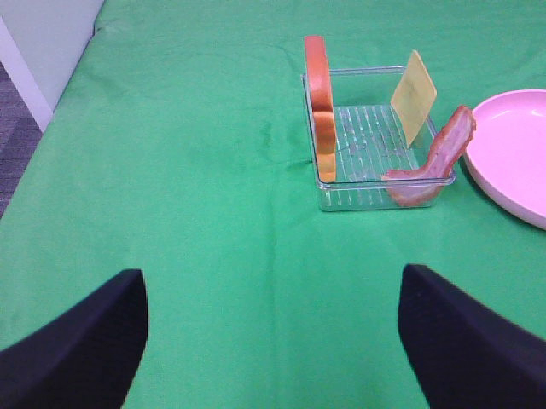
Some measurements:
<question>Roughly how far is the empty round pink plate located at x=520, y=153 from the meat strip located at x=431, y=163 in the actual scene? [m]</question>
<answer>0.127 m.</answer>
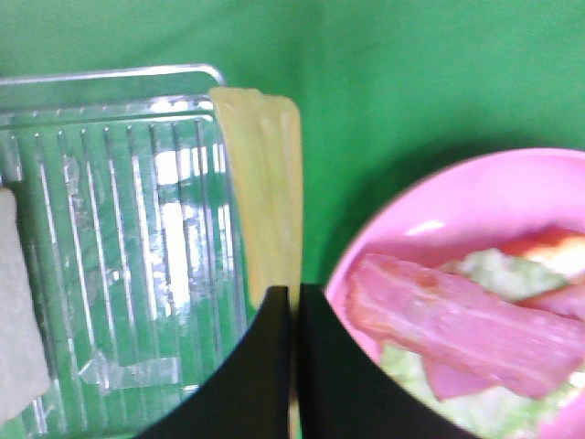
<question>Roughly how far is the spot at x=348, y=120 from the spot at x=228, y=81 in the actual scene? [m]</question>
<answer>0.064 m.</answer>
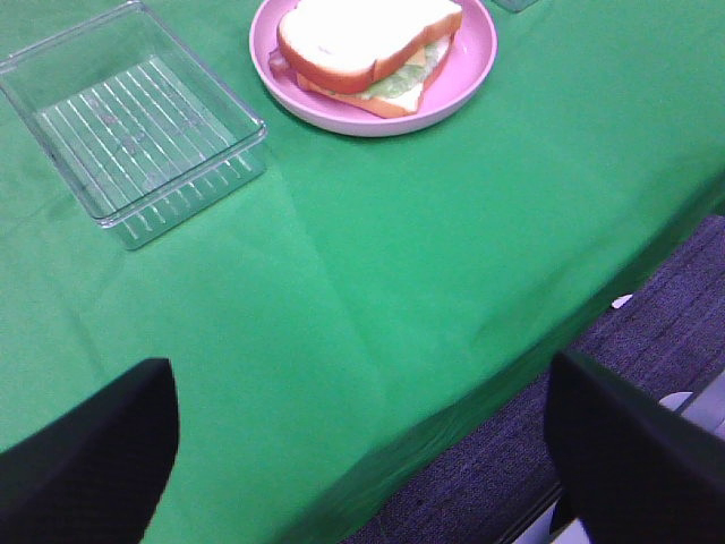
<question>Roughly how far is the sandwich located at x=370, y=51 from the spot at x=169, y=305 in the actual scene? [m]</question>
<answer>0.243 m.</answer>
